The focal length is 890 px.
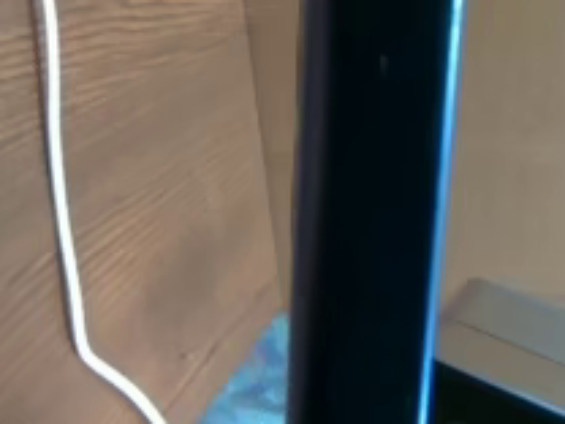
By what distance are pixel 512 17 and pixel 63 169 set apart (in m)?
0.506

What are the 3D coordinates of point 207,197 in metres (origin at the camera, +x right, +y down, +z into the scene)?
(-0.077, -0.016, 0.922)

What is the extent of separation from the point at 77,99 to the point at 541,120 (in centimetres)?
51.2

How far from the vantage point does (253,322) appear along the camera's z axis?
3.394 ft

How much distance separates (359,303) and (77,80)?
0.669m

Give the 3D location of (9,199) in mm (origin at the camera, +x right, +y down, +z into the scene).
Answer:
(-192, -9, 625)

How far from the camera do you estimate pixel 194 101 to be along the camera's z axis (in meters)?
0.885

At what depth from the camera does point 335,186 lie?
56 mm

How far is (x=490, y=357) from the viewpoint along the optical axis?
158 mm

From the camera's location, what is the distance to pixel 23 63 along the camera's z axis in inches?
24.97

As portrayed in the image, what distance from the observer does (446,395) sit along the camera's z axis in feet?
0.540

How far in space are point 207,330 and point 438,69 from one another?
0.886 m

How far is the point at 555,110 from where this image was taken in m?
0.944

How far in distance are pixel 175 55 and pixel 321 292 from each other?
31.88 inches

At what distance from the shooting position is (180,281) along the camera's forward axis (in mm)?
866

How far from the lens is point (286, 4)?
99.5 centimetres

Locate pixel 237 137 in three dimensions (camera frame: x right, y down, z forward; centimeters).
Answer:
(-4.9, -8.4, 98.8)
